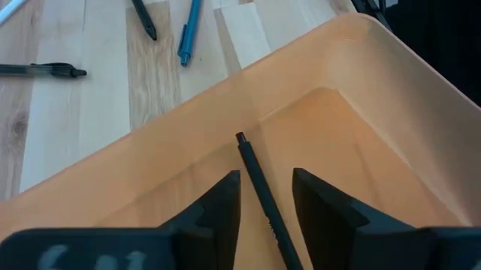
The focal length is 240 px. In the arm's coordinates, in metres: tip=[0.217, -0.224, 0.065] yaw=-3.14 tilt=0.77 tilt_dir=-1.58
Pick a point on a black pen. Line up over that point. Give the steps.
Black pen: at (255, 180)
Where the gripper would land: (256, 205)
Error right in the picture ≈ 0.000 m
Error up in the picture ≈ 0.018 m
Picture right, in the arm's axes = (cos(yaw), sin(yaw)) = (cos(-3.14), sin(-3.14)) = (-1.000, -0.002)
Picture up, in the arm's axes = (-sin(yaw), cos(yaw)) = (0.002, -1.000)
Move = error right * picture right + error up * picture up = 0.000 * (-1.000, -0.002) + 0.018 * (0.002, -1.000) = (0.000, -0.018) m
Target = tip + move = (0.217, -0.224) + (0.000, -0.018) = (0.217, -0.242) m
Length of the move = sqrt(0.000^2 + (-0.018)^2) = 0.018 m
Lined up before the move (within 0.02 m)? 0.018 < 0.02, so yes
